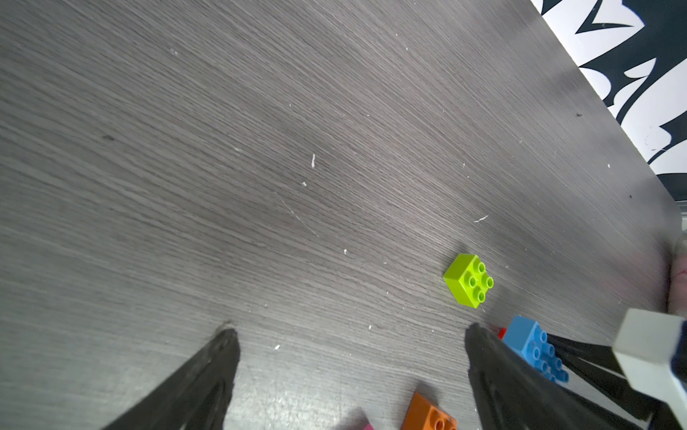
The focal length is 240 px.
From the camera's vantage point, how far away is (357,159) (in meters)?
0.192

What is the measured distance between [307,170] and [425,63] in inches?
6.46

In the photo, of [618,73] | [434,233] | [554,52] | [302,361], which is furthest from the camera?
[618,73]

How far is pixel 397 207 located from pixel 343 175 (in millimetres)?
54

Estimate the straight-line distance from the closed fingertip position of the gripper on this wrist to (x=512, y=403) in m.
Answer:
0.055

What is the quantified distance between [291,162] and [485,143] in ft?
0.710

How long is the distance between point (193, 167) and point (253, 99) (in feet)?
0.186

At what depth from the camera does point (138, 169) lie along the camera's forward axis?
0.427 ft

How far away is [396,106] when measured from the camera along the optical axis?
0.215 m

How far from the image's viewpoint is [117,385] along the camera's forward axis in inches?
4.66

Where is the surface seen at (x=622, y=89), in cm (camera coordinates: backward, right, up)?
(-44.0, 50.2, 20.3)

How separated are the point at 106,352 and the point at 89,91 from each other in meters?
0.124

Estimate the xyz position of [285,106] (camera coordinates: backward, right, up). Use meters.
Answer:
(-0.170, -0.045, 0.067)

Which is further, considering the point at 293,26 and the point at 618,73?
the point at 618,73

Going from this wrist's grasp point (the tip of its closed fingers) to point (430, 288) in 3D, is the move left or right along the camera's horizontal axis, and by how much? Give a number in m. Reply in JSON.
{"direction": "right", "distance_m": 0.071}

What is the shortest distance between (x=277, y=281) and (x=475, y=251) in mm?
192

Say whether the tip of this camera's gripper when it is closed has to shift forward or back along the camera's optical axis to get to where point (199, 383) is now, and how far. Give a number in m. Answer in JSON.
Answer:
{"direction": "back", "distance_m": 0.022}

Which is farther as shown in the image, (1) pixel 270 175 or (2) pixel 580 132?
(2) pixel 580 132

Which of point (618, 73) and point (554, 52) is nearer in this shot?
point (554, 52)

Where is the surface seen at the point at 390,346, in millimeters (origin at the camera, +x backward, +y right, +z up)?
(-187, 32, -101)

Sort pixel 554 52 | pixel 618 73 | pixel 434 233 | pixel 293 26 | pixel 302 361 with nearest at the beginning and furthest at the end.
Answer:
pixel 302 361 → pixel 293 26 → pixel 434 233 → pixel 554 52 → pixel 618 73

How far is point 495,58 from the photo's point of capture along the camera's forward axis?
0.294m

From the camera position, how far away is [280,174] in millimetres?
164

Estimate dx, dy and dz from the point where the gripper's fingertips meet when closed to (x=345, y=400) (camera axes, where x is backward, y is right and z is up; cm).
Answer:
(-7.2, -0.3, -7.6)

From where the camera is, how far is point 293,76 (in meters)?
0.175

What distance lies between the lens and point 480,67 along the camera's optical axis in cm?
27.7

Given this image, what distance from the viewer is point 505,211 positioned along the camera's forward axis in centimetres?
26.7
